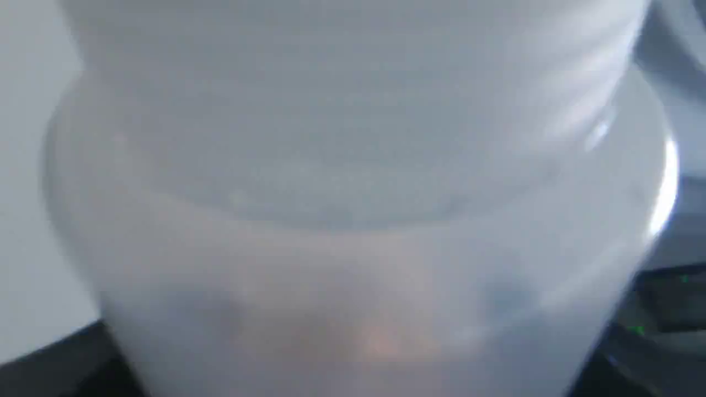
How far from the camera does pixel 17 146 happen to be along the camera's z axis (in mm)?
227

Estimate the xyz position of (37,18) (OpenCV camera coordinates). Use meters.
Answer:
(-0.157, -0.083, 0.245)

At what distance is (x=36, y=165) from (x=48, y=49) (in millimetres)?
61

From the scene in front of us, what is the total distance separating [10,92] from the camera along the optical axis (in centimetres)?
22.8

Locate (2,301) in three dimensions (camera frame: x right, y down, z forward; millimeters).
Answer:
(-149, 49, 209)

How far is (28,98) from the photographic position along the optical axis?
23.5 cm

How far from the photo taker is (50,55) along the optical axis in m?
0.248

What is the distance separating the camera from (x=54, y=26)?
25.2cm

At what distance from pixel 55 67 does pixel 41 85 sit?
0.013m

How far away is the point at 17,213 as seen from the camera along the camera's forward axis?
22.1cm

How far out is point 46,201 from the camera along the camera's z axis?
233mm

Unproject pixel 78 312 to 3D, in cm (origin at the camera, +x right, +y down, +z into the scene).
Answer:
(-13.0, 6.0, 23.4)

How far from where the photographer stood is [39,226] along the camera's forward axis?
0.228 m

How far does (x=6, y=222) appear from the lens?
0.217 meters
